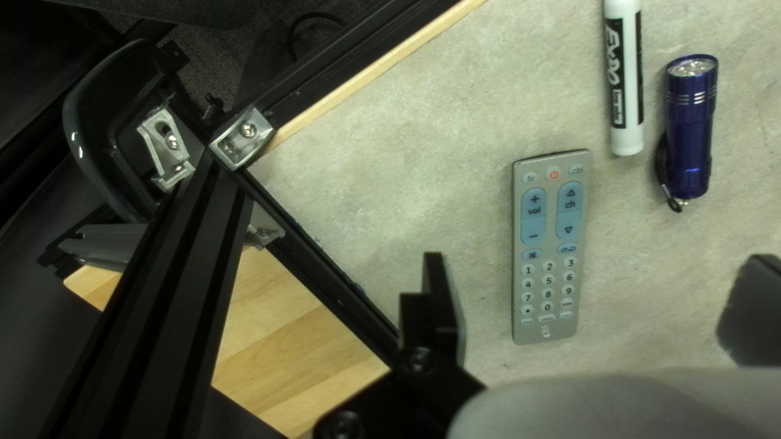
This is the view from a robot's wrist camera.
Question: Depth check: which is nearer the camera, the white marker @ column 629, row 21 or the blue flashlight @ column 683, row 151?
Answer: That would be the white marker.

